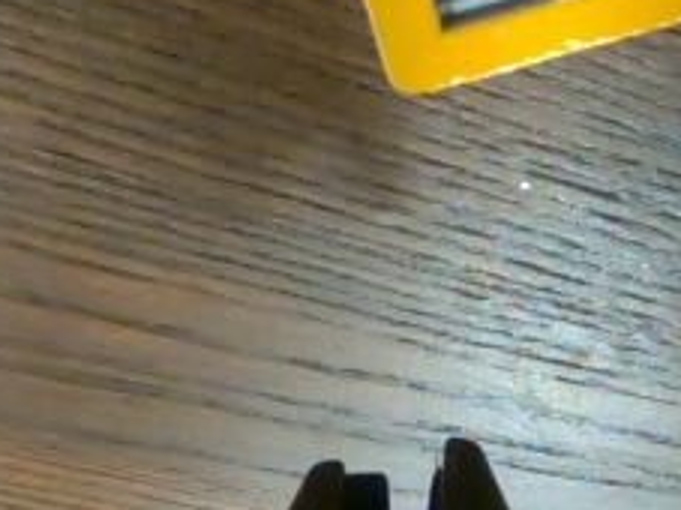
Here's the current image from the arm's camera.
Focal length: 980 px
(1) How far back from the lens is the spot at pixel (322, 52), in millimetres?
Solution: Depth: 92 mm.
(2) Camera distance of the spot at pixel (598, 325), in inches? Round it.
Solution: Depth: 5 in.
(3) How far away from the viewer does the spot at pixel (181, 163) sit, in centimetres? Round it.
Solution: Depth: 10 cm.
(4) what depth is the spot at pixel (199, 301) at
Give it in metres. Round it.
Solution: I'd estimate 0.11 m.
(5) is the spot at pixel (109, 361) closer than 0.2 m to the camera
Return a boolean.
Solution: true
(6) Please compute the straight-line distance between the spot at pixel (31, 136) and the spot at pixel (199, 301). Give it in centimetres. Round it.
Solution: ~3 cm
